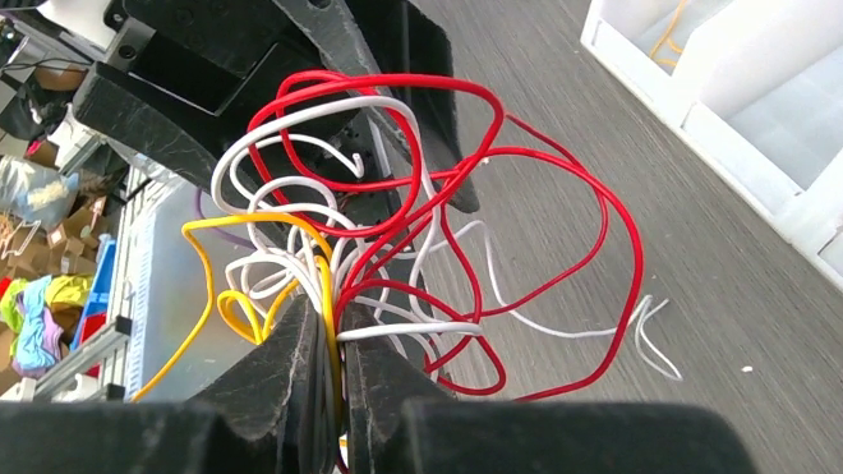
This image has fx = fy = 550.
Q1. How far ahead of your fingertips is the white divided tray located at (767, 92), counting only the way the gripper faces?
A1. The white divided tray located at (767, 92): 243 millimetres.

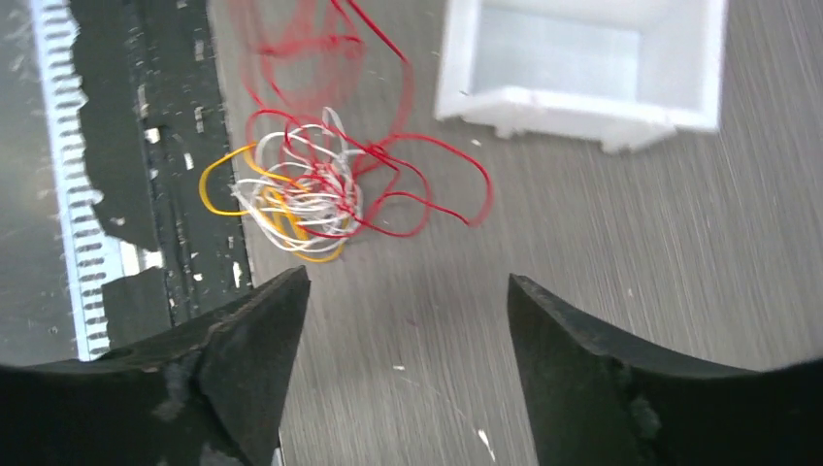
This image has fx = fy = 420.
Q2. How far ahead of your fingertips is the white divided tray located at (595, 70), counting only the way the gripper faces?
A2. The white divided tray located at (595, 70): 243 millimetres.

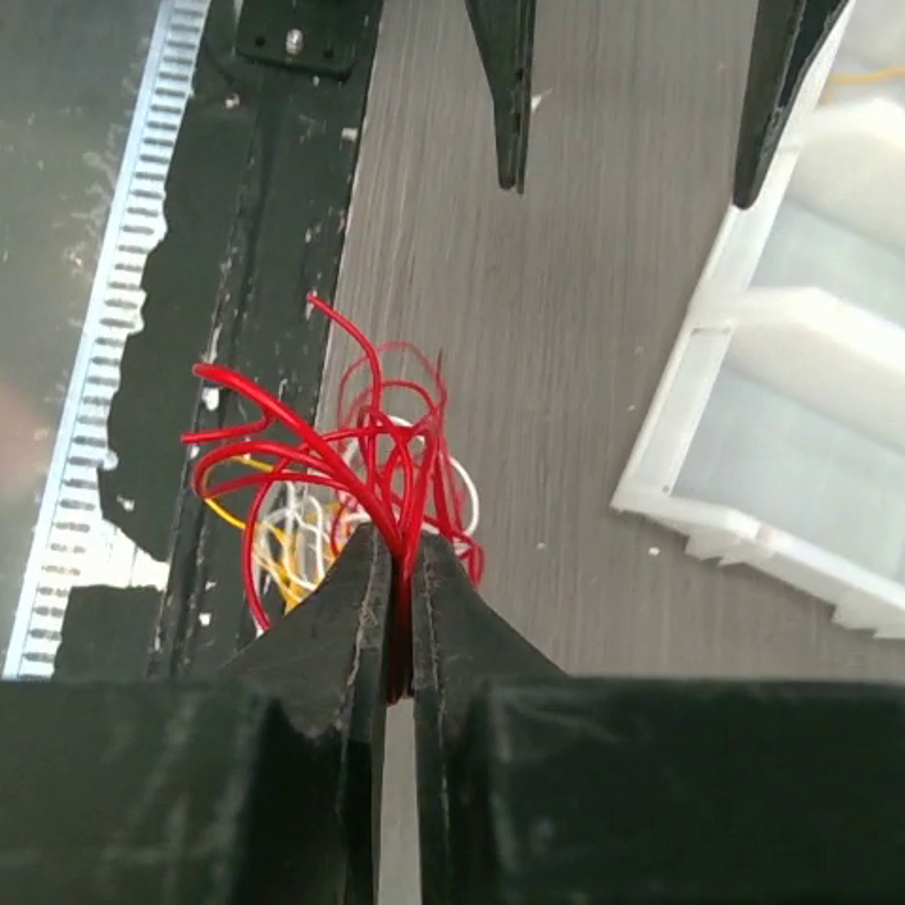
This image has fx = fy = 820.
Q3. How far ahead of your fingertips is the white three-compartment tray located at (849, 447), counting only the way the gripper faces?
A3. The white three-compartment tray located at (849, 447): 216 millimetres.

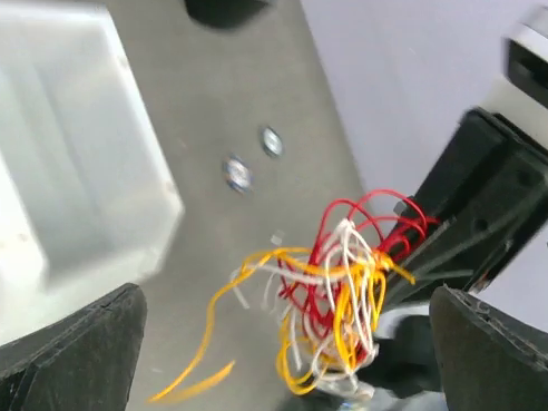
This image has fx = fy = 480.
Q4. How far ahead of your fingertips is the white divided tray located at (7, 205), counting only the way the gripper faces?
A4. The white divided tray located at (7, 205): 84 millimetres.

